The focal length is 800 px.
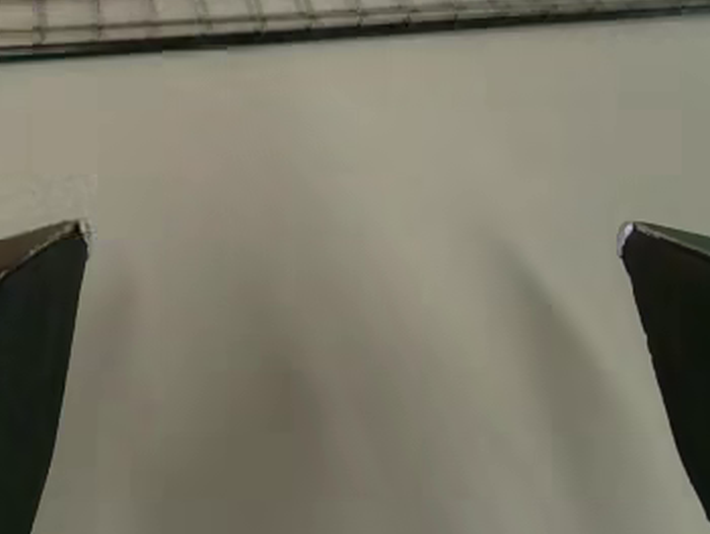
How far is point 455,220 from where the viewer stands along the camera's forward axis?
170 millimetres

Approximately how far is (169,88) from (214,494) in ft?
0.313

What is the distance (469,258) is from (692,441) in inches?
3.05

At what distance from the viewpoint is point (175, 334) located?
14.4 centimetres

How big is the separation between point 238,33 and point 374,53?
3.4 centimetres

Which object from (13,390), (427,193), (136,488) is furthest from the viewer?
(427,193)

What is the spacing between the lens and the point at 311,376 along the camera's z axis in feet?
0.471

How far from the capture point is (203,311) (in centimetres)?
14.7

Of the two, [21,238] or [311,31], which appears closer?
[21,238]

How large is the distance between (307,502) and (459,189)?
0.077m

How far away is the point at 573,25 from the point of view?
0.713 ft

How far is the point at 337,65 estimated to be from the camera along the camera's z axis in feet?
0.633

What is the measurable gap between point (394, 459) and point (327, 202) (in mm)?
56

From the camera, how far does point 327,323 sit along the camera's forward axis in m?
0.151

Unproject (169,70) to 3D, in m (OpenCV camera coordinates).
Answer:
(-0.044, -0.046, 0.184)

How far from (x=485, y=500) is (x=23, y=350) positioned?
84mm

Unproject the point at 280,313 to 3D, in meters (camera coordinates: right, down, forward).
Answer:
(-0.014, 0.009, 0.150)

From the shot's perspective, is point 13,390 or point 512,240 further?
point 512,240

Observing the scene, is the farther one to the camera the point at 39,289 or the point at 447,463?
the point at 447,463

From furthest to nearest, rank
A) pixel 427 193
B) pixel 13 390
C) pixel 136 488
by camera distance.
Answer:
1. pixel 427 193
2. pixel 136 488
3. pixel 13 390

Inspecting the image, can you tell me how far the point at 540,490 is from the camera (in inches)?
5.40

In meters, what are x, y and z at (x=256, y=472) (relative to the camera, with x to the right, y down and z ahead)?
(-0.016, 0.033, 0.132)

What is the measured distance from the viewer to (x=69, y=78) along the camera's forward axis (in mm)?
178
